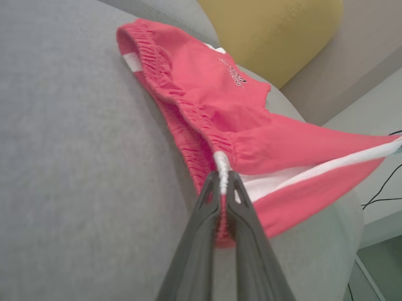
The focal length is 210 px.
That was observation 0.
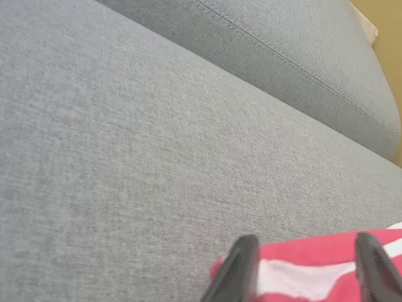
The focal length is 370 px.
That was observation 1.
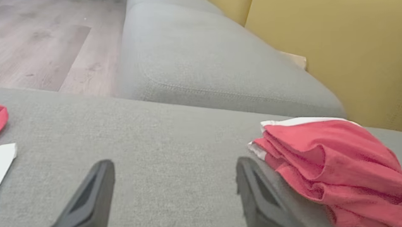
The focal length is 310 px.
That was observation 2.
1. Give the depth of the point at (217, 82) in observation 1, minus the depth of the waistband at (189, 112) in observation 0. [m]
0.112
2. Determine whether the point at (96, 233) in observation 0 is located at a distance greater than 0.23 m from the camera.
no
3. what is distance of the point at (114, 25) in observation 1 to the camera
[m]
0.243
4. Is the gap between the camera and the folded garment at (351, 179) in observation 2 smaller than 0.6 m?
yes
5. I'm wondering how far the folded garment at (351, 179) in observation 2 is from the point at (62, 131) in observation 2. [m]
0.296
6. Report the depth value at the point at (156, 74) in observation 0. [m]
0.181
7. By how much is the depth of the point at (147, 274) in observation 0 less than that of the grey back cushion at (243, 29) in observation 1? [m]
0.352
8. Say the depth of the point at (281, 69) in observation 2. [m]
0.914
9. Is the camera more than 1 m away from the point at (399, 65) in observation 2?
no
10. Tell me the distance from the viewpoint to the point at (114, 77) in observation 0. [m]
0.174
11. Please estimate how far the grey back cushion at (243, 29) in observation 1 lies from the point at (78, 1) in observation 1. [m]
0.247
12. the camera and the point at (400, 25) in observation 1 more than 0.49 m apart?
yes
